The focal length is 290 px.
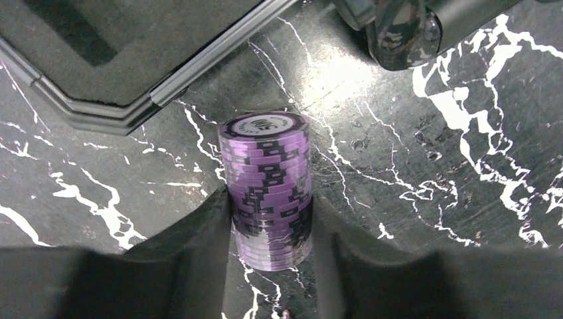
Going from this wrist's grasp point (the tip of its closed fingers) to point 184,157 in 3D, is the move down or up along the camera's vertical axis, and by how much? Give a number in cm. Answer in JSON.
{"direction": "up", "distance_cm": 2.0}

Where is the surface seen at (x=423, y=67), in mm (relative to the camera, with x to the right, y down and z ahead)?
(72, -47, 141)

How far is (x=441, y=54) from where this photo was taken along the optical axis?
139 mm

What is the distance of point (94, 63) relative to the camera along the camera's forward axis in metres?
0.083

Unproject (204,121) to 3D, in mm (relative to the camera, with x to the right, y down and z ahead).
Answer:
(-36, -20, 144)

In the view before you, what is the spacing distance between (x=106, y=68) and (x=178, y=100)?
0.056 m

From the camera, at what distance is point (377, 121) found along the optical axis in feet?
0.496

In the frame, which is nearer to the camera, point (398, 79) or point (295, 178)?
point (295, 178)

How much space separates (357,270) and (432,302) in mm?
26

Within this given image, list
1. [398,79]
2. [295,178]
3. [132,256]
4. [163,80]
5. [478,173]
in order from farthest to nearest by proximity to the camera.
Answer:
[478,173]
[398,79]
[295,178]
[163,80]
[132,256]

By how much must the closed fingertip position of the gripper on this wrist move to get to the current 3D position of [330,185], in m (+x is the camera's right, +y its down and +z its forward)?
(0.034, -0.004, 0.016)

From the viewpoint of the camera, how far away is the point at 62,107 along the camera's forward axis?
0.085 meters

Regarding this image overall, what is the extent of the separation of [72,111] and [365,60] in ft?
0.397

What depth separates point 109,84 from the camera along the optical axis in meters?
0.084

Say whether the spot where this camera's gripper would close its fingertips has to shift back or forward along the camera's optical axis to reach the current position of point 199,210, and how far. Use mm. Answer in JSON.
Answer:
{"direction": "back", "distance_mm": 38}

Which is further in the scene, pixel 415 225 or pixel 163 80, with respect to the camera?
pixel 415 225

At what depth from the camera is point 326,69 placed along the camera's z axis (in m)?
0.137

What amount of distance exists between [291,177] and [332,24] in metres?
0.072

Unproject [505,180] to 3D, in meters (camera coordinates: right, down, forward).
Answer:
(0.141, 0.011, 0.174)

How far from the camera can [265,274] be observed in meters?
0.192

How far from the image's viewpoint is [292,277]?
195mm

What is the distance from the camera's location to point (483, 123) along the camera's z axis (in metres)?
0.157

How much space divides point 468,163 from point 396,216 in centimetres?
5.2

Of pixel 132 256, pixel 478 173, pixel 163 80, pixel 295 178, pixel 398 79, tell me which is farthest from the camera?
pixel 478 173

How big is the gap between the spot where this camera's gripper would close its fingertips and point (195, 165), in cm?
4.4

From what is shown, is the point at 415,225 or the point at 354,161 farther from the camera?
the point at 415,225

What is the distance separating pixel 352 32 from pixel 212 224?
10.4 centimetres
